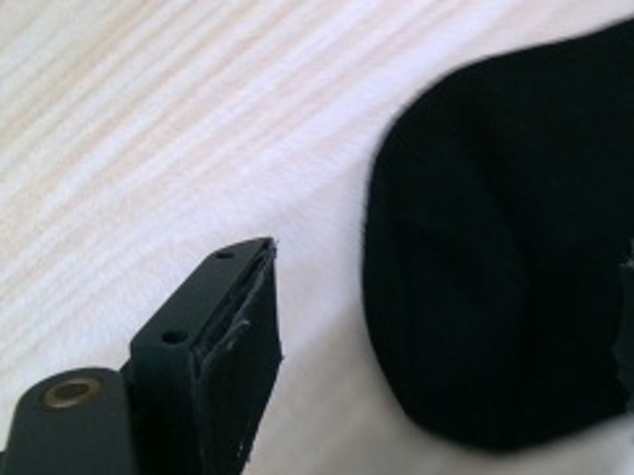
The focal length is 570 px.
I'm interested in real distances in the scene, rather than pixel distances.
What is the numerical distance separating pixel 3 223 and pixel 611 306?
14.3 cm

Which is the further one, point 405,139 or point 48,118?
point 48,118

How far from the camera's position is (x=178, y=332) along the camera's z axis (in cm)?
7.2

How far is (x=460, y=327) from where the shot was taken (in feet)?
0.38

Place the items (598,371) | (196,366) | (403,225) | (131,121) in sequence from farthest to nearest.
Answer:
(131,121)
(403,225)
(598,371)
(196,366)

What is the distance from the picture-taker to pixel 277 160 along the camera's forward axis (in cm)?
14.2

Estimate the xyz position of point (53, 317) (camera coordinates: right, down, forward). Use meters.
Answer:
(-0.061, 0.019, 0.143)

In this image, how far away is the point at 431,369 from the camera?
0.12 meters

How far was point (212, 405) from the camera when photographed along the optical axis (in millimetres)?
73

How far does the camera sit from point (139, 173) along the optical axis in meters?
0.15

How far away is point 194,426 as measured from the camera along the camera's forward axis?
6.9cm

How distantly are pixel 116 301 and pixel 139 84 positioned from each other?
0.185 feet

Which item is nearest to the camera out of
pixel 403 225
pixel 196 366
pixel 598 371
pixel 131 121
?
pixel 196 366

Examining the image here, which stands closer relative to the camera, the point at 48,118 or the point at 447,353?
the point at 447,353

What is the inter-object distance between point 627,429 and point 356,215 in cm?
7.7

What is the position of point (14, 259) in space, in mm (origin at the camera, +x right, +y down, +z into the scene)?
(-72, 6, 149)

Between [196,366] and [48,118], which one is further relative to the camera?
[48,118]

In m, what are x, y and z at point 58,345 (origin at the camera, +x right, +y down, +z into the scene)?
(-0.059, 0.025, 0.141)

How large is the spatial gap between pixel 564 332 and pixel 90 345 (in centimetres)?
10.6

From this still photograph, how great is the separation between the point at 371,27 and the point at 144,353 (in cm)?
10.8

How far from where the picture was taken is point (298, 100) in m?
0.14

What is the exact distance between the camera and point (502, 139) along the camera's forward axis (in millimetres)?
122
